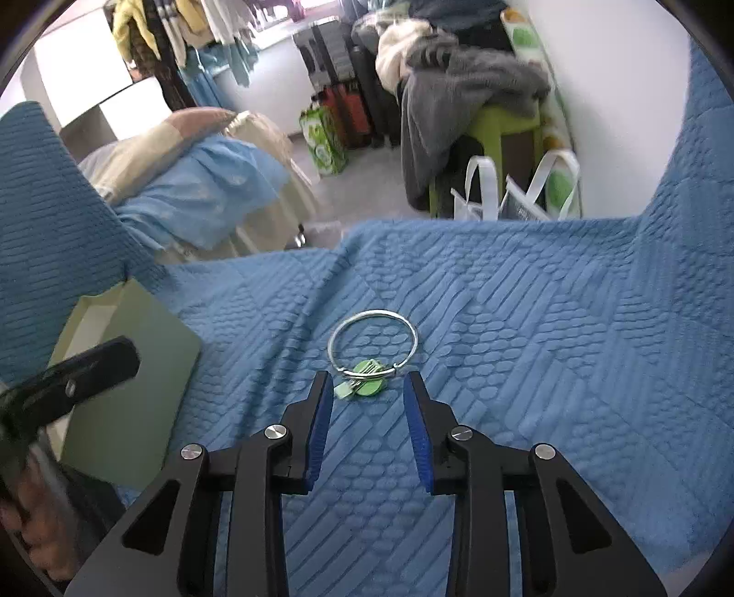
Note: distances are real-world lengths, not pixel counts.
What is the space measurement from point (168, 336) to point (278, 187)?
57.1cm

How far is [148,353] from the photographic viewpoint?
0.646 feet

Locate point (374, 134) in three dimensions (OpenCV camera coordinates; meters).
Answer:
(0.055, -0.974, 1.391)

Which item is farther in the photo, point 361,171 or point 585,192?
point 361,171

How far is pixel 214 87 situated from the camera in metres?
1.55

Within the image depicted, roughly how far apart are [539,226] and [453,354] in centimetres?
16.9

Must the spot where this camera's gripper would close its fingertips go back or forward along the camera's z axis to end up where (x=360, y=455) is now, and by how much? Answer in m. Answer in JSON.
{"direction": "forward", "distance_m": 0.035}

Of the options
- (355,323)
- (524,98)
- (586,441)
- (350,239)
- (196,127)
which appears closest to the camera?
(586,441)

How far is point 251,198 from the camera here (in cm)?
61.3

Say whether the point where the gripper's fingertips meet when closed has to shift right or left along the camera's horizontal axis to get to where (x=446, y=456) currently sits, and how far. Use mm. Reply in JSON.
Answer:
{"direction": "right", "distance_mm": 23}

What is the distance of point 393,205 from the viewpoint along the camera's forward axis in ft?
3.42

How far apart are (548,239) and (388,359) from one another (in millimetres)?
197

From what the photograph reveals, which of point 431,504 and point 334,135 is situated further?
point 334,135

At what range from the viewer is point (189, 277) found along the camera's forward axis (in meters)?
0.37

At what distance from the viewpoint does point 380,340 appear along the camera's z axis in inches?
8.38

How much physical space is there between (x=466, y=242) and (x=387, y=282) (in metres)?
0.09

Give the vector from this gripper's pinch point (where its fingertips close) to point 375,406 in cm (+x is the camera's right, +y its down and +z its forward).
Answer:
(0.6, 3.1, 5.4)

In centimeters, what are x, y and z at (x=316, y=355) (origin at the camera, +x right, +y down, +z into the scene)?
(-3.8, 3.8, 21.6)

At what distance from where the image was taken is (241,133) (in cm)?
59.2

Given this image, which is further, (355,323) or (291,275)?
(291,275)

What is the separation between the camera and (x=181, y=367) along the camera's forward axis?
233 mm

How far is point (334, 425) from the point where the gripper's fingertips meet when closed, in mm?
71

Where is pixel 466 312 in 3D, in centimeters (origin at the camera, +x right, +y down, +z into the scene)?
(7.9, 0.5, 20.9)

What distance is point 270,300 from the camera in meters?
0.28

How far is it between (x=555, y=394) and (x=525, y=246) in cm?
14.2

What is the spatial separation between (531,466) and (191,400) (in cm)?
27.7

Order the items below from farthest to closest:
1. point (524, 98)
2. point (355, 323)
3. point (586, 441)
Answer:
point (524, 98) → point (355, 323) → point (586, 441)
